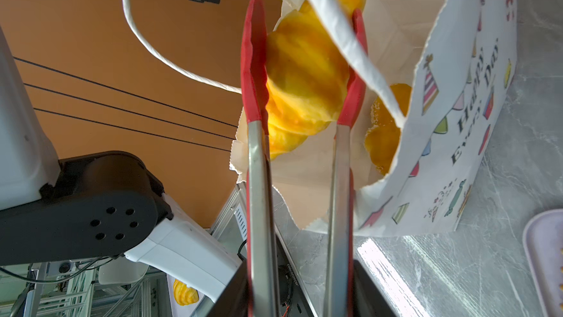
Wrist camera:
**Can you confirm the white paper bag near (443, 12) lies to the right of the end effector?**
yes

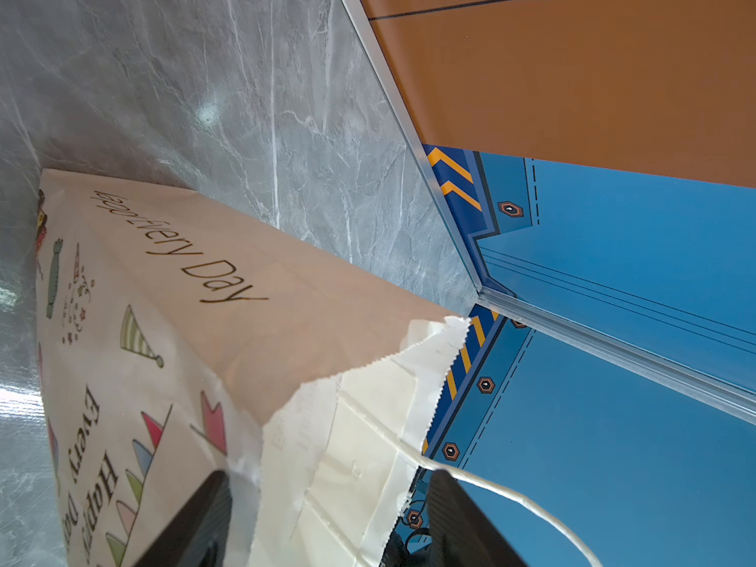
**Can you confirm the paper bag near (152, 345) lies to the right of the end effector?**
no

